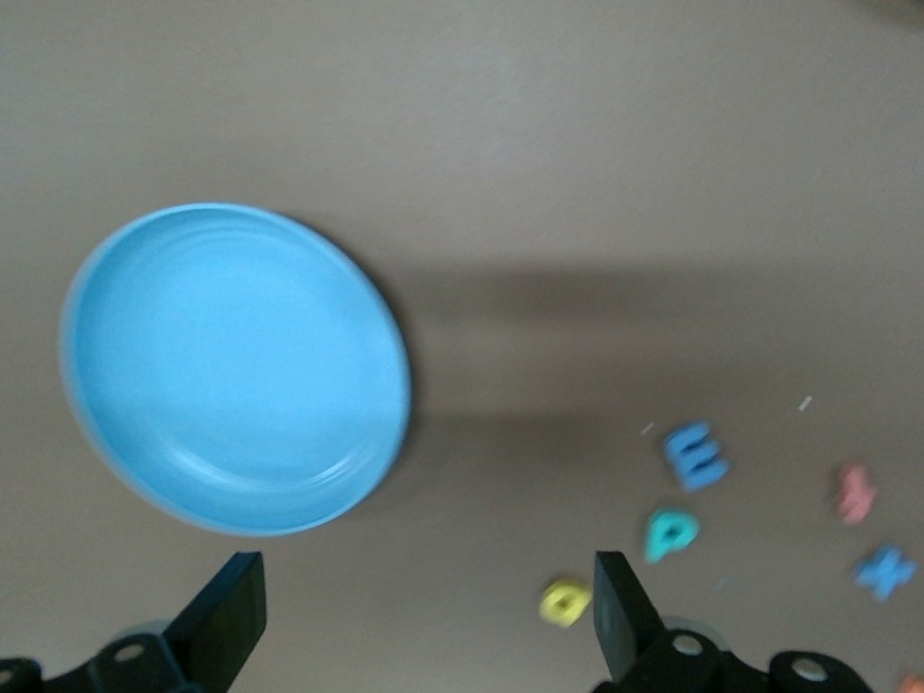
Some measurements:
(1) Where is the blue plate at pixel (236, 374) left-right relative to the gripper fingers, and how far in mm?
Solution: 128 to the left
(2) Tell me the distance from the viewpoint to the blue plate. Measure in mm.
Solution: 334
